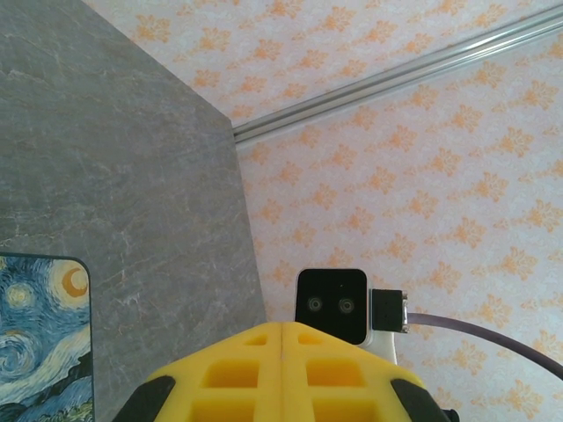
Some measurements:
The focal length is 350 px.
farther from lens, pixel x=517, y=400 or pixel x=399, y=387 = pixel x=517, y=400
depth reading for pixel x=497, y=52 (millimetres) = 660
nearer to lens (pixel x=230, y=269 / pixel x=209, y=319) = pixel x=209, y=319
